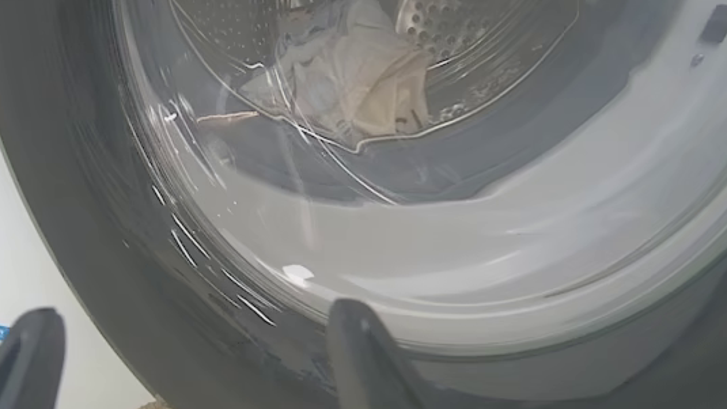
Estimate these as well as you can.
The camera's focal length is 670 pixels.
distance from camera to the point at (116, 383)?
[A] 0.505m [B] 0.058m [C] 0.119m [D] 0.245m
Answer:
[A]
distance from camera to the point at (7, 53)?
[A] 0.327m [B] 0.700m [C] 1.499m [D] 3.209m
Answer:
[A]
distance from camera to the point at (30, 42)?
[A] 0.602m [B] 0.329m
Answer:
[B]
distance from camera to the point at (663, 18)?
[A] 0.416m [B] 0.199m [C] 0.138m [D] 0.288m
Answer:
[A]
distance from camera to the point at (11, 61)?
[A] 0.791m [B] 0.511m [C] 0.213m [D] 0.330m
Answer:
[D]
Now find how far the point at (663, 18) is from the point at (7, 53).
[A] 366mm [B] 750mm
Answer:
[A]
